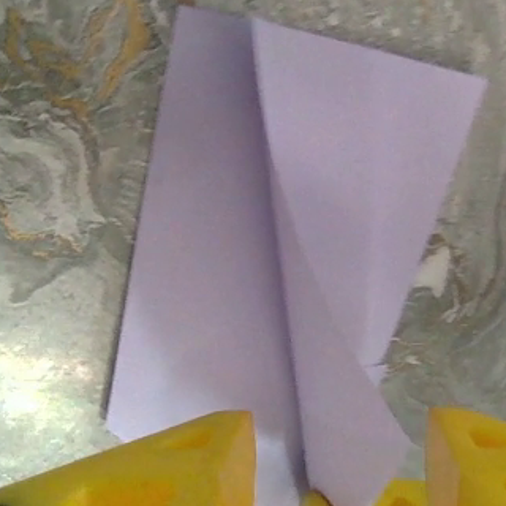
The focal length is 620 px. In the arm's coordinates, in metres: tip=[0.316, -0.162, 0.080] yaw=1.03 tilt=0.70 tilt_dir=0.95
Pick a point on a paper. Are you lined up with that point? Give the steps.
Paper: pixel (305, 149)
Where the gripper would land if lowered vertically: (144, 258)
Gap right in the picture ≈ 0.045 m
Gap up in the picture ≈ 0.014 m
Picture right, in the arm's axes = (cos(yaw), sin(yaw)) = (cos(1.03), sin(1.03)) = (0.515, 0.857)
Picture up, in the arm's axes = (-sin(yaw), cos(yaw)) = (-0.857, 0.515)
Move = gap right * picture right + gap up * picture up = 0.045 * (0.515, 0.857) + 0.014 * (-0.857, 0.515) = (0.011, 0.046) m
Target = tip + move = (0.316, -0.162) + (0.011, 0.046) = (0.327, -0.116) m
Length of the move = sqrt(0.011^2 + 0.046^2) = 0.047 m
Lined up (within 0.02 m)? 0.047 >= 0.02, so no
